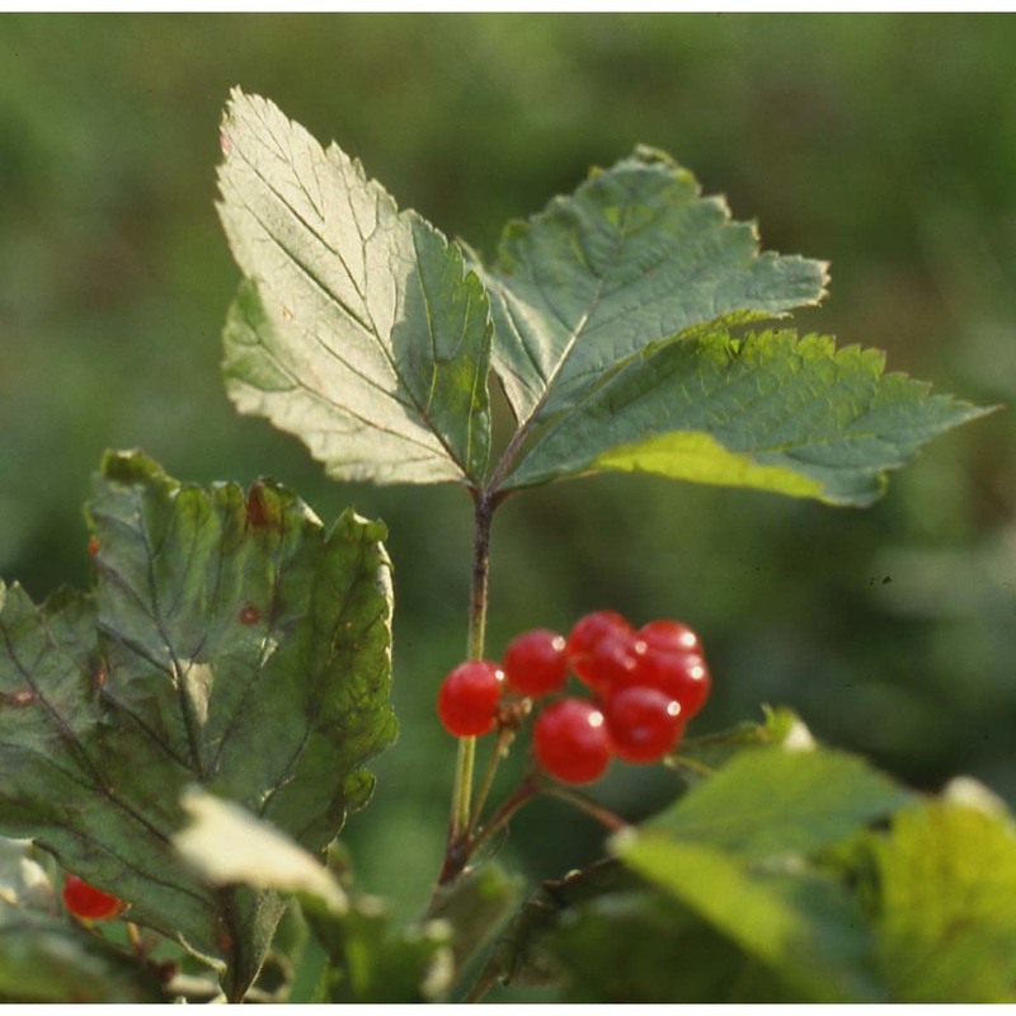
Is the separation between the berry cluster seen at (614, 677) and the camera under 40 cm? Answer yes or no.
yes
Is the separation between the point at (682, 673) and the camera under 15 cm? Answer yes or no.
no
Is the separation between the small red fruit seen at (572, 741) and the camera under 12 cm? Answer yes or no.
no
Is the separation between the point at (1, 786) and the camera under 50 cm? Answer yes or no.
yes
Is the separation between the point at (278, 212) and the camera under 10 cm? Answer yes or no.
no
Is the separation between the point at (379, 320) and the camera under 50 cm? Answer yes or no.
yes
